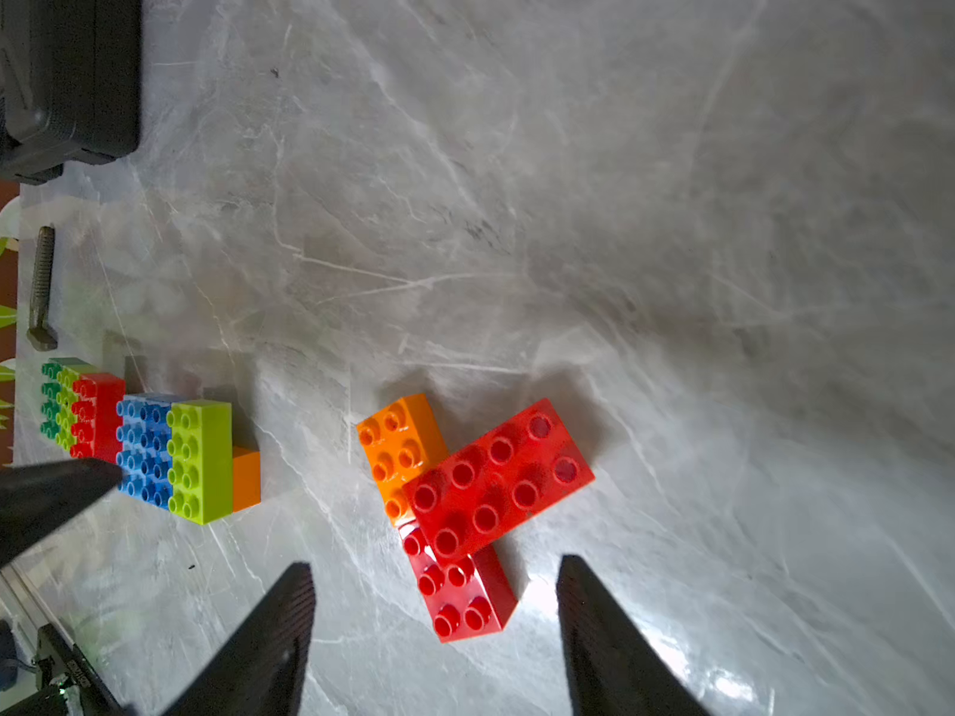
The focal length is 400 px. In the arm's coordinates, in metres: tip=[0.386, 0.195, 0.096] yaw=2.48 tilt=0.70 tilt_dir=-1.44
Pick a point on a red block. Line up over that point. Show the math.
Red block: pixel (519, 468)
Spot straight below the gripper: (509, 507)
Offset right in the picture ≈ 0.002 m
Offset up in the picture ≈ 0.012 m
Picture right, in the arm's axes = (cos(yaw), sin(yaw)) = (cos(2.48), sin(2.48)) = (-0.789, 0.614)
Picture up, in the arm's axes = (-sin(yaw), cos(yaw)) = (-0.614, -0.789)
Move = offset right × picture right + offset up × picture up = 0.002 × (-0.789, 0.614) + 0.012 × (-0.614, -0.789) = (-0.009, -0.008) m
Target = tip + move = (0.386, 0.195) + (-0.009, -0.008) = (0.377, 0.187) m
Length of the move = √((-0.009)² + (-0.008)²) = 0.012 m
Lined up to begin with (within 0.02 m)? 0.012 < 0.02, so yes
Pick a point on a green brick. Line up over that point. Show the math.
Green brick: pixel (197, 419)
Spot straight below the gripper: (509, 507)
Offset right in the picture ≈ -0.182 m
Offset up in the picture ≈ 0.016 m
Picture right, in the arm's axes = (cos(yaw), sin(yaw)) = (cos(2.48), sin(2.48)) = (-0.789, 0.614)
Picture up, in the arm's axes = (-sin(yaw), cos(yaw)) = (-0.614, -0.789)
Move = offset right × picture right + offset up × picture up = -0.182 × (-0.789, 0.614) + 0.016 × (-0.614, -0.789) = (0.134, -0.124) m
Target = tip + move = (0.386, 0.195) + (0.134, -0.124) = (0.520, 0.071) m
Length of the move = √(0.134² + (-0.124)²) = 0.183 m
Lined up to begin with (within 0.02 m)? 0.183 ≥ 0.02, so no
